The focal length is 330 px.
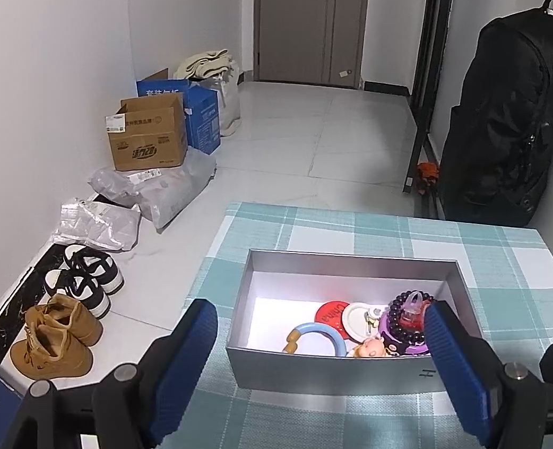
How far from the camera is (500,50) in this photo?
396mm

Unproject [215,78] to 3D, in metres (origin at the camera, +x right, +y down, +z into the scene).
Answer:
(-0.289, -0.647, 1.349)

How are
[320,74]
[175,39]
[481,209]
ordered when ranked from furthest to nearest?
[320,74], [175,39], [481,209]

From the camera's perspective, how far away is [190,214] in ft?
3.656

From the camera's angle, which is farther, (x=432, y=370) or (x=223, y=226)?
(x=223, y=226)

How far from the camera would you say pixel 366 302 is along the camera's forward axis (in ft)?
0.964

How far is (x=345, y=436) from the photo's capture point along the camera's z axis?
199mm

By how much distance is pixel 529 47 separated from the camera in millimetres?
334

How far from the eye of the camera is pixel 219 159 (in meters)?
1.413

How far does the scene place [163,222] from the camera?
102.4cm

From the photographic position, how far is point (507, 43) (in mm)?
374

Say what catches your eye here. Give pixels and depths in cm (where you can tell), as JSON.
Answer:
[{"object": "black bag", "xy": [505, 127], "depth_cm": 41.3}, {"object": "dark bead bracelet", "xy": [412, 320]}, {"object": "open grey box", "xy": [335, 371], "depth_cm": 20.0}, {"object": "light blue ring", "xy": [319, 336]}]

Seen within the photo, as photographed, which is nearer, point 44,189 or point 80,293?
point 80,293

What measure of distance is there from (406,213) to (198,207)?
0.737 meters

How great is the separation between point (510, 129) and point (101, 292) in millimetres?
961

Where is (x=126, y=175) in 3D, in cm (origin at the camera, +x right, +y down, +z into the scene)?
(-53.3, -16.8, 106.2)

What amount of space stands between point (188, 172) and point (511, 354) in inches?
42.89

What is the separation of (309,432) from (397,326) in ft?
0.385
